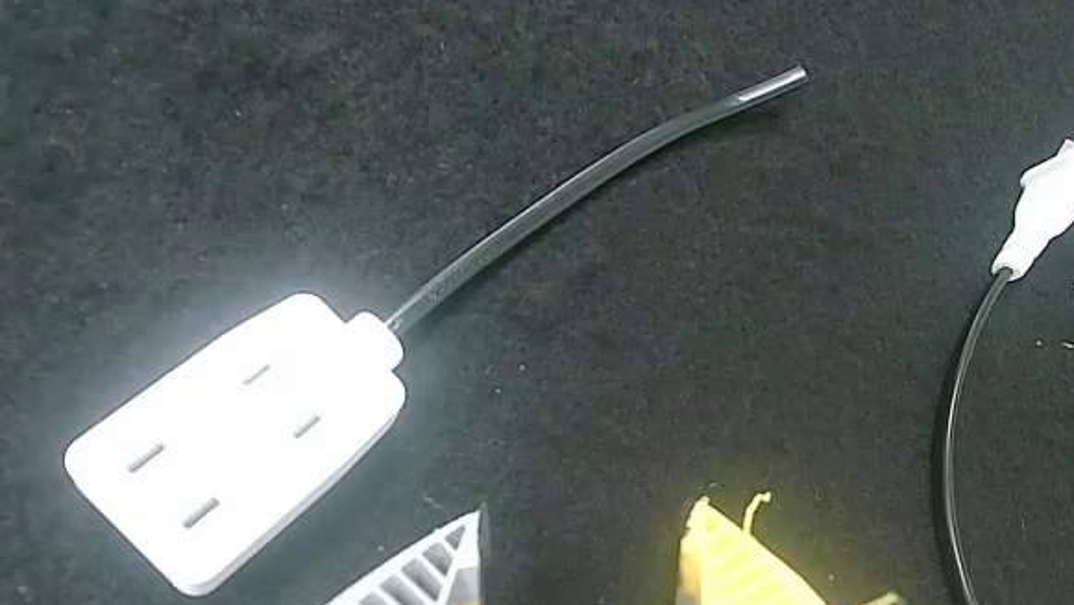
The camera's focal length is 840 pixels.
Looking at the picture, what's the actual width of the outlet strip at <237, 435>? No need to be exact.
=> ~1 inch
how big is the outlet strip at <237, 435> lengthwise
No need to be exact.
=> ~2 inches
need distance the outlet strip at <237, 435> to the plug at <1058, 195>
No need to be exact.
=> ~9 inches
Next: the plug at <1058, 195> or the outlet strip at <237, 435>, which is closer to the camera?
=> The outlet strip
